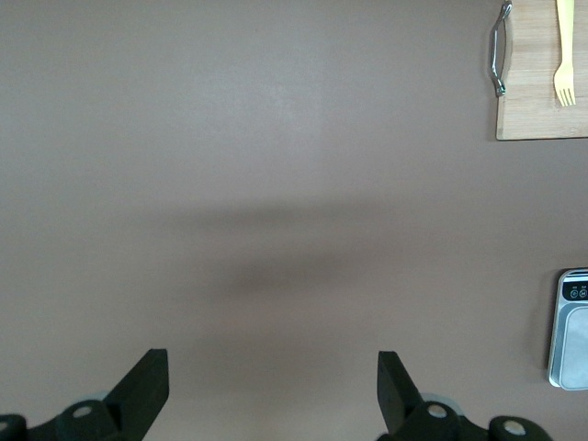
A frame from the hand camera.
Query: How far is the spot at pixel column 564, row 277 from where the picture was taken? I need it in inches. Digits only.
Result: 21.3
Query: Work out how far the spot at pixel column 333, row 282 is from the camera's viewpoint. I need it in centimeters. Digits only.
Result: 54.0
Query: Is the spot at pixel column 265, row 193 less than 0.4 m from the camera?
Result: no
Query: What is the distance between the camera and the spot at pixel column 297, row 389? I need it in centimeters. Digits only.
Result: 57.7
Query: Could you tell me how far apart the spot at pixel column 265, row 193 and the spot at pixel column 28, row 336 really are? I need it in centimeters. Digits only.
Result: 42.0
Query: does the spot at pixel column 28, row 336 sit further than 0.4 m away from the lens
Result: yes
